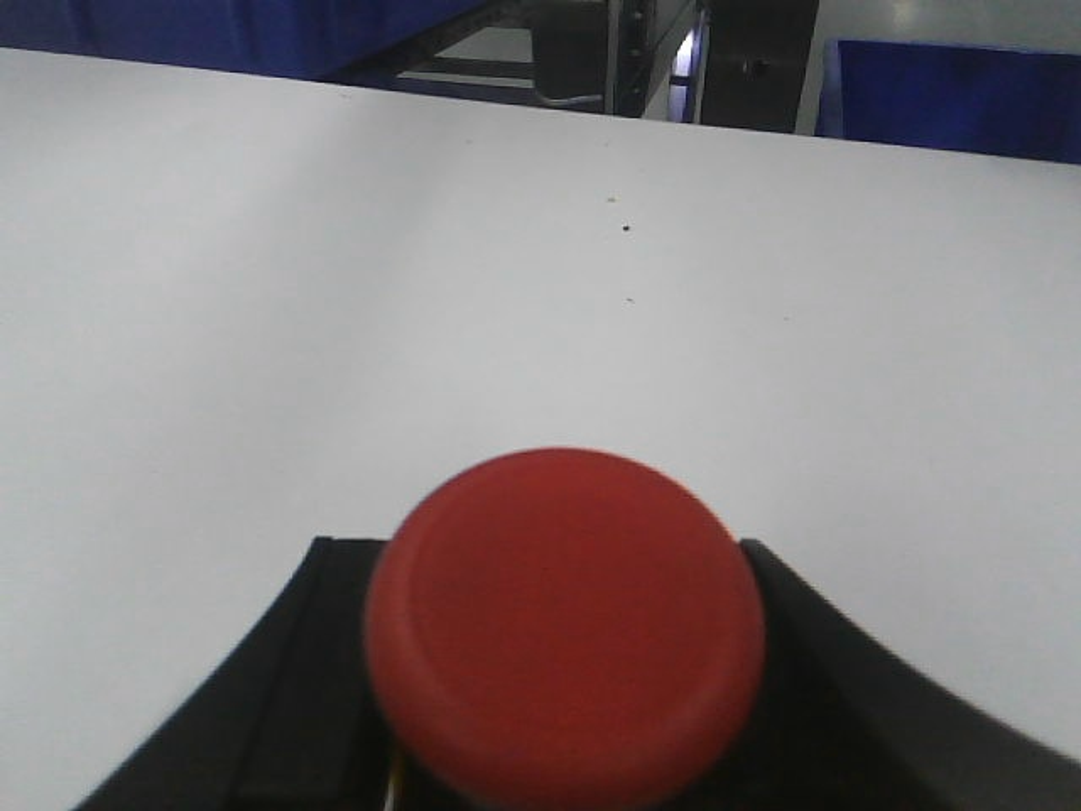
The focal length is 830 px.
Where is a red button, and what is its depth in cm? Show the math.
Pixel: (564, 629)
Edges: (365, 630), (762, 630)
Apparent size = 762 − 365 = 397 px
Actual size ≈ 3.8 cm
Distance = focal length × actual size / apparent size = 830 × 3.8 / 397 = 7.9 cm
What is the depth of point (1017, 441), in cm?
18.0
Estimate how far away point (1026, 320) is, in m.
0.21
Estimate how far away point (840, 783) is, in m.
0.08
